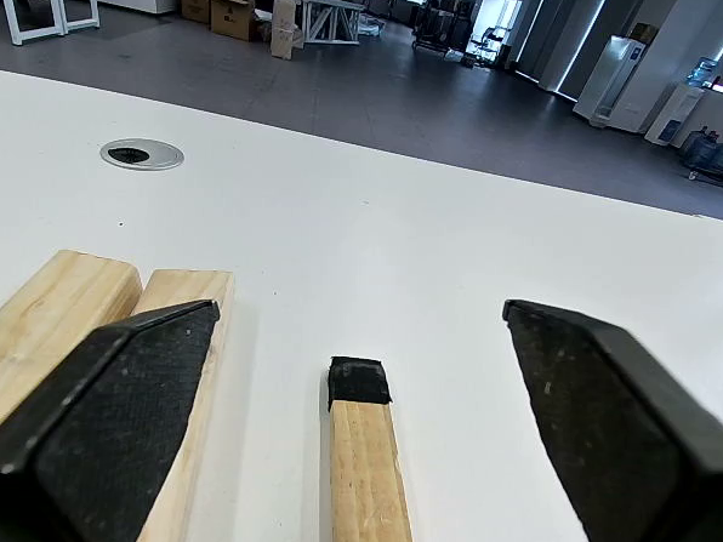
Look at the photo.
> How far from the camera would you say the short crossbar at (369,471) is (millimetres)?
127
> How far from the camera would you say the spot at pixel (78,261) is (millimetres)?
170
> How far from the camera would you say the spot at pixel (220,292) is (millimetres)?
175
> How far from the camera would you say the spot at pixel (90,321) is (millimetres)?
145
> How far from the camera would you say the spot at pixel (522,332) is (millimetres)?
89
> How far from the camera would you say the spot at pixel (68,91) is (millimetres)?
373
